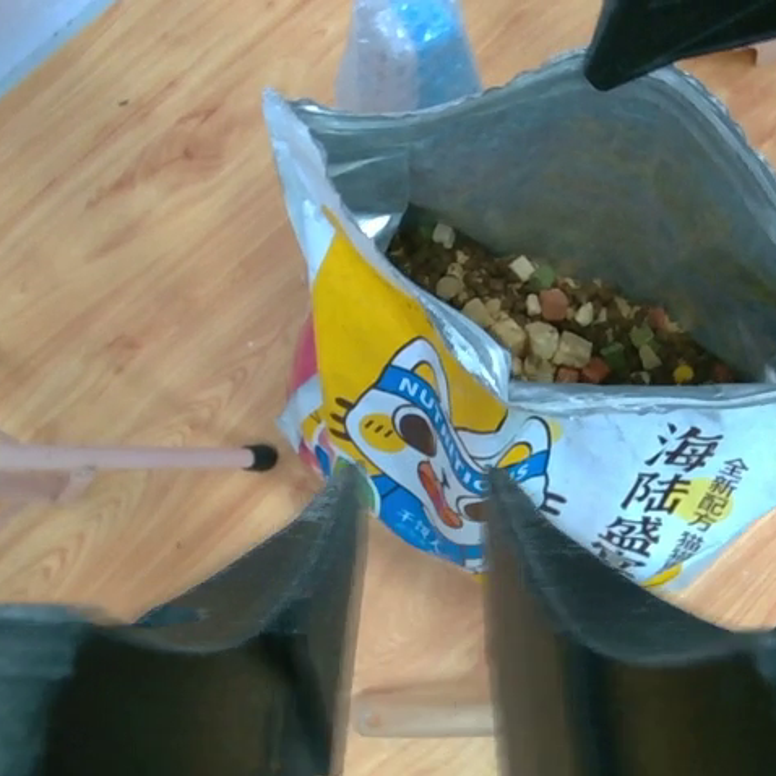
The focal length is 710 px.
1. Tell me how much farther the gripper must advance to line up with the bag located at <616, 182>. (Unit: cm) Number only.
18.4
2. gripper to the bag located at <616, 182>: go left or go right?
right
